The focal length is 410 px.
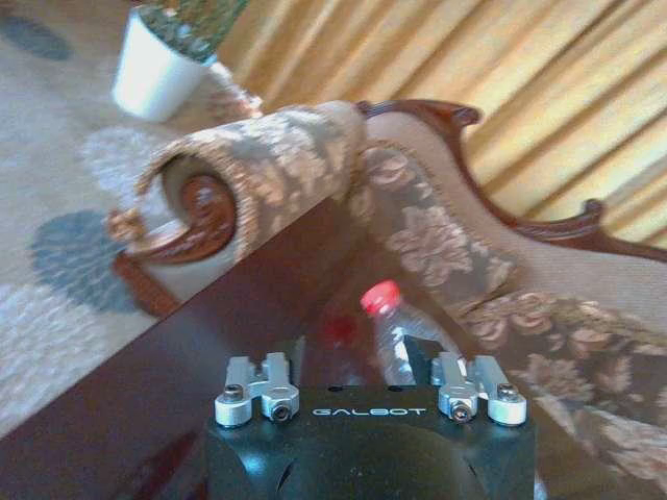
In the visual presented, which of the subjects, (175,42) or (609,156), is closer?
(175,42)

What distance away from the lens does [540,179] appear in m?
1.973

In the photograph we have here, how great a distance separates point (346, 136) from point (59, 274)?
919mm

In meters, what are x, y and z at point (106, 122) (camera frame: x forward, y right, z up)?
(1.556, -0.875, 0.511)

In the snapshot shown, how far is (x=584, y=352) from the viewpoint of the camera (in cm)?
138.6

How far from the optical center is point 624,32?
1671 mm

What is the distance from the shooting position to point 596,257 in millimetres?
1529

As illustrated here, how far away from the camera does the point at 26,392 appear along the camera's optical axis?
88.1cm

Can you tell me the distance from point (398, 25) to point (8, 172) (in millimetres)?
1678

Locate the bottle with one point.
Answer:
(409, 331)

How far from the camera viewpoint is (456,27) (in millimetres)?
1848

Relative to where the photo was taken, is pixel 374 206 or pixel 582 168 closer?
pixel 374 206

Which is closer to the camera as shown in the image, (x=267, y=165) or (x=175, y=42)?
(x=267, y=165)

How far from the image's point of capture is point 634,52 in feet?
5.505

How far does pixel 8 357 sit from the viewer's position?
899mm

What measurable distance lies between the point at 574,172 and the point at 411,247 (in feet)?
3.439

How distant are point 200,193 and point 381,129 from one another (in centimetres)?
85.1

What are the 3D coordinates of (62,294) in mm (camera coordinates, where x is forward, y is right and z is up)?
(1053, -708, -99)
